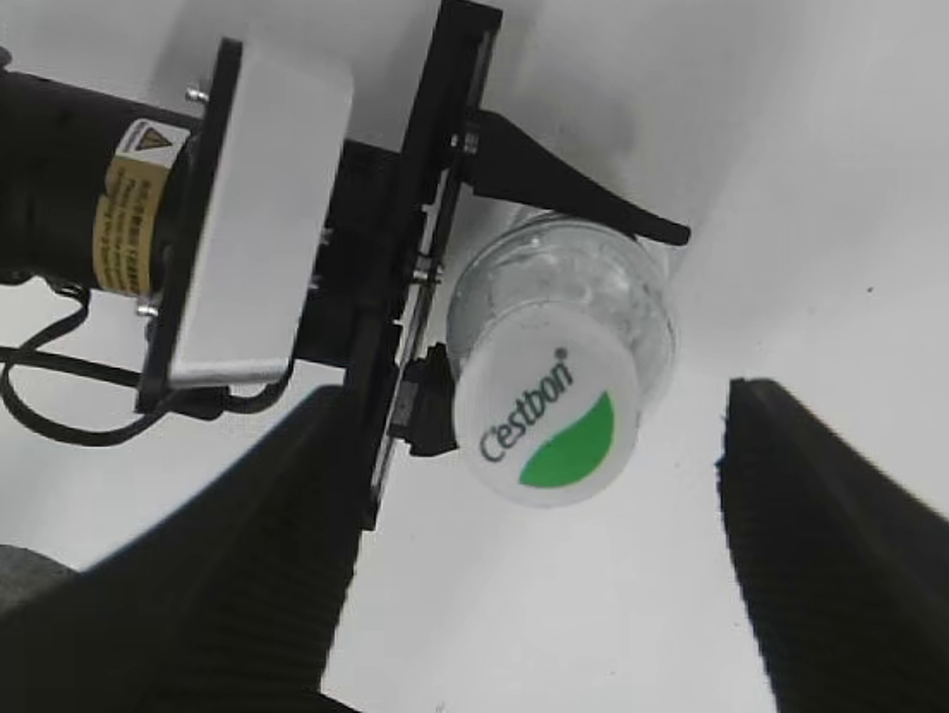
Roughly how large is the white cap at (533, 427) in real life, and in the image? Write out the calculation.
True size ≈ 3.6 cm
Edge pixels: (491, 487), (605, 328)
Apparent size = sqrt((605 - 491)^2 + (487 - 328)^2) = 196 px
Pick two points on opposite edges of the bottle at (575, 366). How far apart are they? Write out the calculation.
True size ≈ 5.8 cm
Edge pixels: (448, 338), (664, 386)
Apparent size = sqrt((664 - 448)^2 + (386 - 338)^2) = 221 px
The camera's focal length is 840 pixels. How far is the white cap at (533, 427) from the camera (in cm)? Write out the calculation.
Distance = focal length * true size / apparent size = 840 * 3.6 / 196 = 15.4 cm
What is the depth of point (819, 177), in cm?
32.9
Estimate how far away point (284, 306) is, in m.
0.18
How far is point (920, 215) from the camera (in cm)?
32.7
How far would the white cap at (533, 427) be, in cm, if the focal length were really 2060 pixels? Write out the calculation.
Distance = focal length * true size / apparent size = 2060 * 3.6 / 196 = 37.8 cm
